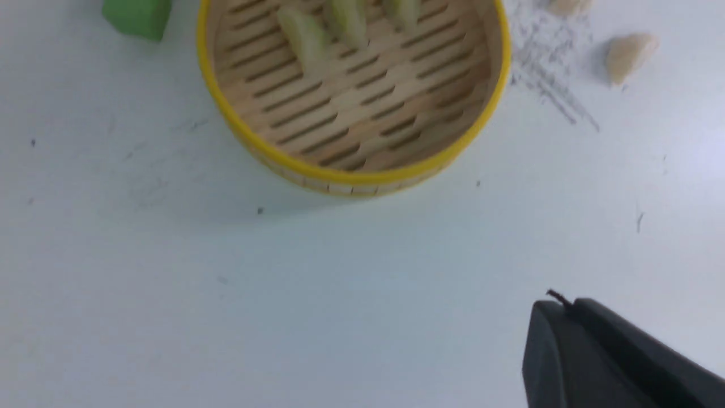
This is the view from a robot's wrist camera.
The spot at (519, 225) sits 0.420 metres from the camera.
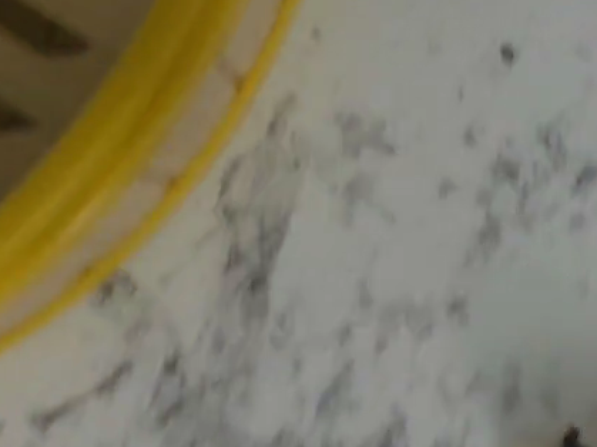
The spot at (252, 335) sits 0.223 metres from the camera.
